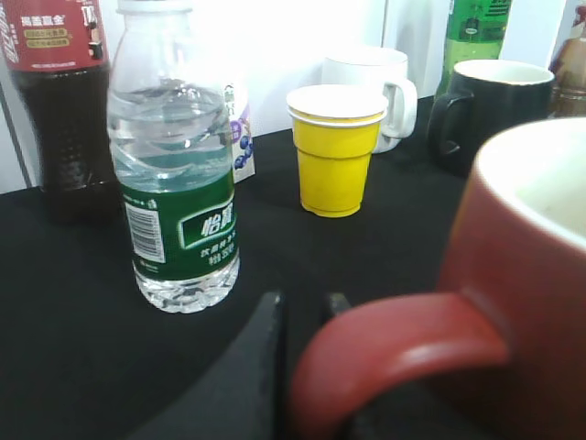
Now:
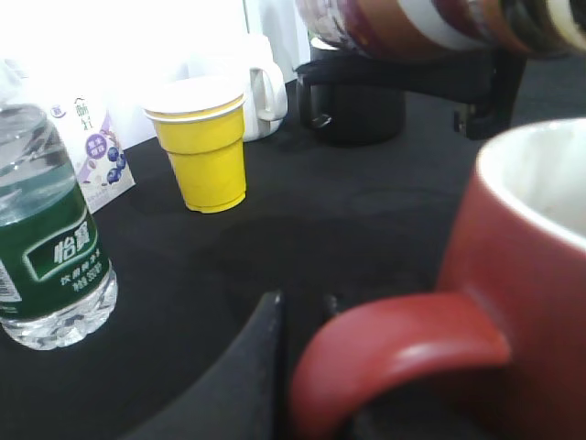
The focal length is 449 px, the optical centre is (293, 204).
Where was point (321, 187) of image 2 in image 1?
[439, 215]
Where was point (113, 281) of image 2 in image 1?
[238, 263]
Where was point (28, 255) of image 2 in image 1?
[183, 223]
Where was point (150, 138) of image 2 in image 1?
[272, 132]
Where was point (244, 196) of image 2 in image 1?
[359, 207]
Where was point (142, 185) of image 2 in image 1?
[260, 176]
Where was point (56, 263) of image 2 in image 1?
[202, 236]
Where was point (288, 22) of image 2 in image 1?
[422, 42]
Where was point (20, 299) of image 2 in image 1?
[164, 261]
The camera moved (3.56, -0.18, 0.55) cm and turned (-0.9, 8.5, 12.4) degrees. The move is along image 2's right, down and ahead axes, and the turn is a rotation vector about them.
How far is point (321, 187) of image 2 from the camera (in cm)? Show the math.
In image 1: (439, 215)
Lens distortion: small
With the camera's turn undone = (439, 215) rotated by (0.9, -8.5, -12.4) degrees = (367, 184)
Disparity in x = 367 - 321 = 46 px
Pixels from centre = 367 - 293 = 74 px
Depth = (focal length × move right - pixels from centre × move ahead) / disparity = (449 × 3.56 - 74 × 0.55) / 46 = (1598.44 - 40.7) / 46 = 1557.74 / 46 = 33.9 cm
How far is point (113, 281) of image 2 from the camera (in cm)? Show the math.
In image 1: (238, 263)
Lens distortion: small
With the camera's turn undone = (238, 263) rotated by (0.9, -8.5, -12.4) degrees = (183, 275)
Disparity in x = 183 - 113 = 70 px
Pixels from centre = 183 - 293 = -110 px
Depth = (focal length × move right - pixels from centre × move ahead) / disparity = (449 × 3.56 - (-110) × 0.55) / 70 = (1598.44 - (-60.5)) / 70 = 1658.94 / 70 = 23.7 cm
